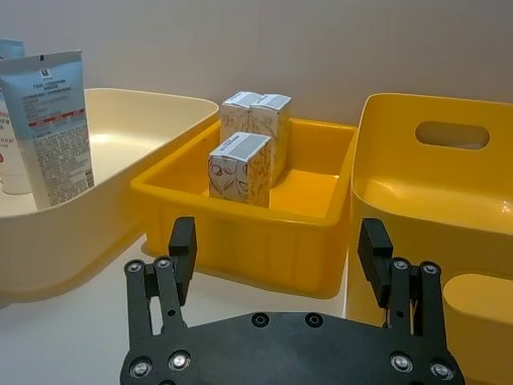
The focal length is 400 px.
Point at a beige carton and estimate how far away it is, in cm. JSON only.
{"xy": [239, 163], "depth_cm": 31.5}
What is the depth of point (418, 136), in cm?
48.7
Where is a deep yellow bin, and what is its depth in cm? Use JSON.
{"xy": [469, 180], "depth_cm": 47.5}
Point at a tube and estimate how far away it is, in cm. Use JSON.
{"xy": [42, 87], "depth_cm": 32.3}
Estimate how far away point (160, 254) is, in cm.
36.6
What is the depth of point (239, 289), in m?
0.329
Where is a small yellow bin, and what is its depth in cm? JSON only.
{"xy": [287, 247], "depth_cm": 30.9}
